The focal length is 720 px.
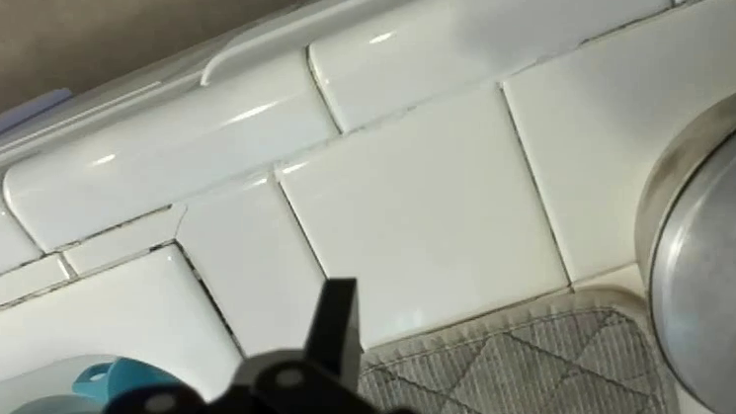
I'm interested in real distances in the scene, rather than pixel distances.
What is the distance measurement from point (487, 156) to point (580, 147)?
0.043 meters

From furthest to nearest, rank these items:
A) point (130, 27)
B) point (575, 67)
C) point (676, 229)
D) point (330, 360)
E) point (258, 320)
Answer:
point (130, 27), point (258, 320), point (575, 67), point (676, 229), point (330, 360)

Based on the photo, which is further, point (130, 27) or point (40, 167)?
point (130, 27)

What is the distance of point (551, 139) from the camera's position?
326mm

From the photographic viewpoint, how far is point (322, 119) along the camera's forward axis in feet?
1.063

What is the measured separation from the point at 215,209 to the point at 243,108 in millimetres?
52

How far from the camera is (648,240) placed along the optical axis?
29.7 centimetres

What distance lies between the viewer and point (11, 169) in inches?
13.60

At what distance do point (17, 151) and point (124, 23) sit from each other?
0.968 meters

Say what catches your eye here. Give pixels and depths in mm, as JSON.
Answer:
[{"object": "counter", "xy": [417, 238], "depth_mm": 347}]

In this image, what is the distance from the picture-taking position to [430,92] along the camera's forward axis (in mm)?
318

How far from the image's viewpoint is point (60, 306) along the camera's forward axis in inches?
14.38

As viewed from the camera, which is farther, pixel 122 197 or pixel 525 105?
pixel 122 197

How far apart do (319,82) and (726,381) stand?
0.215 metres

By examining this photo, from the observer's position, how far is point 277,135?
0.328m

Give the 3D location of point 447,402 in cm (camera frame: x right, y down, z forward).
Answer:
(4.1, 10.1, 36.9)

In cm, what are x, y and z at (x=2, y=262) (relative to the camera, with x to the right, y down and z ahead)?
(-17.2, 2.6, 35.7)

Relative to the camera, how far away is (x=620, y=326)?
34.8 centimetres
